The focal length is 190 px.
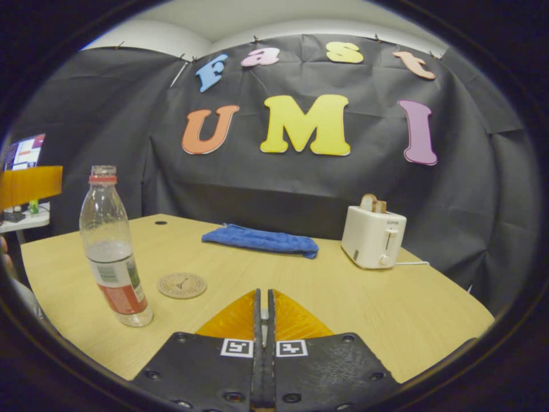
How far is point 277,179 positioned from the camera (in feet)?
2.282

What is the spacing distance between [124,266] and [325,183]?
638 millimetres

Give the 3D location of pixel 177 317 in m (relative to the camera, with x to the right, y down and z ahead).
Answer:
(-0.137, 0.180, 0.185)

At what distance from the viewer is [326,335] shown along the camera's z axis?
0.241ft

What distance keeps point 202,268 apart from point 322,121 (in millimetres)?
702

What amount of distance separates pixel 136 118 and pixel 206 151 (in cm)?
61.3

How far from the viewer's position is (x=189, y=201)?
31.98 inches

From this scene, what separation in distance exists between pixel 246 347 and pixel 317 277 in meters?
0.342

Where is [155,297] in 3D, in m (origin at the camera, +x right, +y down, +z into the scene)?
(-0.195, 0.172, 0.216)

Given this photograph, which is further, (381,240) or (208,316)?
(381,240)

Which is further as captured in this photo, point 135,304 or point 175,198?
point 175,198

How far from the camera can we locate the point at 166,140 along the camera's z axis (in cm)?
83.9

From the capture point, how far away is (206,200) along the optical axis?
77.9 centimetres

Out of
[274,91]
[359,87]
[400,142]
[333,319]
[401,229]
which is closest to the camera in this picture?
[333,319]

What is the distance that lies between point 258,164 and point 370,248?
1.770 ft

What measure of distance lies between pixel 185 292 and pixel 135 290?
12.6cm

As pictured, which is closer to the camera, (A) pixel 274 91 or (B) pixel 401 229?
(B) pixel 401 229

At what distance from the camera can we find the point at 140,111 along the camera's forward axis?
0.751 m

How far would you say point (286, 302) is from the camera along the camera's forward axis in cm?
11.8

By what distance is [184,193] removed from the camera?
2.683ft

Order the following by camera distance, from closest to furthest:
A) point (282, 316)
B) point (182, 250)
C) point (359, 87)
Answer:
point (282, 316) → point (182, 250) → point (359, 87)

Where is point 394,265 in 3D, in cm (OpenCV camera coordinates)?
(35.6, 19.4, 42.0)

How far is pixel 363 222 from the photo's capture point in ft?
1.449
